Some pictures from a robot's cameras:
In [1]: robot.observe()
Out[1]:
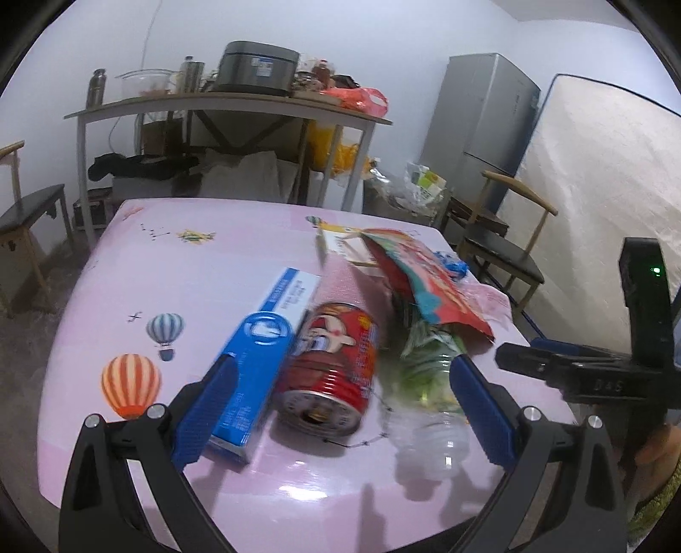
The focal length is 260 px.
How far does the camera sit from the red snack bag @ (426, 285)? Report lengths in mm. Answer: Approx. 214mm
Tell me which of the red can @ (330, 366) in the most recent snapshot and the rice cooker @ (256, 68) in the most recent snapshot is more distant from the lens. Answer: The rice cooker
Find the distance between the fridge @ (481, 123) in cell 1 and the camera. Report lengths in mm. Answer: Approx. 1342mm
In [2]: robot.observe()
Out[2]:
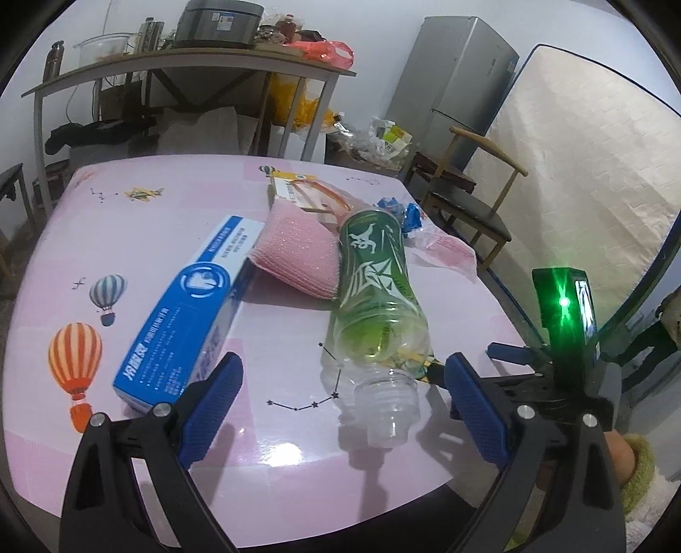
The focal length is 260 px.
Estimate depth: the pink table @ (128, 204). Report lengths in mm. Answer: Approx. 260mm
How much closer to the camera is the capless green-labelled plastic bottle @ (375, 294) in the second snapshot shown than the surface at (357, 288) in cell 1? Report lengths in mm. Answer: 84mm
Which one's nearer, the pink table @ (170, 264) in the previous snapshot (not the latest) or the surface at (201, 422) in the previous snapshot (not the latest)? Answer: The surface at (201, 422) in the previous snapshot (not the latest)
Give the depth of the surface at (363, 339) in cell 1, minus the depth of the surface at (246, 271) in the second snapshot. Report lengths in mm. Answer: -29mm
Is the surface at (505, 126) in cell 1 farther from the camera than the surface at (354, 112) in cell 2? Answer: Nope
